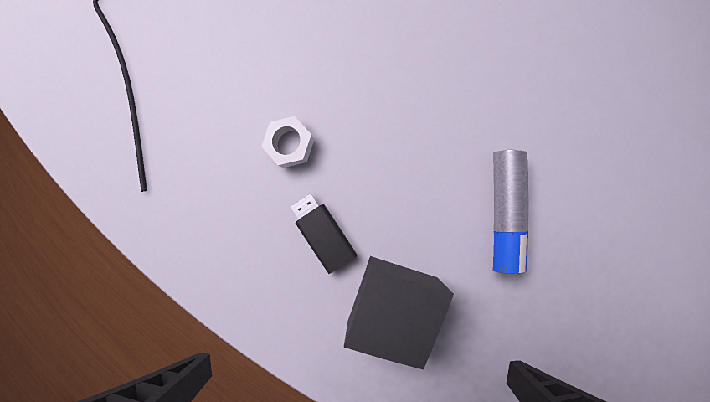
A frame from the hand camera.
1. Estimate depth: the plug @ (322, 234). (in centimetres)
About 19.9 centimetres.
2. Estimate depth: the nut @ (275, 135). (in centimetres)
About 20.1 centimetres.
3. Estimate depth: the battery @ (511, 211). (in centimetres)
About 18.6 centimetres.
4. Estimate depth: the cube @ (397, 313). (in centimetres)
About 16.5 centimetres.
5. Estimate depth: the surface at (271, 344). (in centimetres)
About 20.9 centimetres.
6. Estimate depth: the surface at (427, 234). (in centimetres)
About 20.7 centimetres.
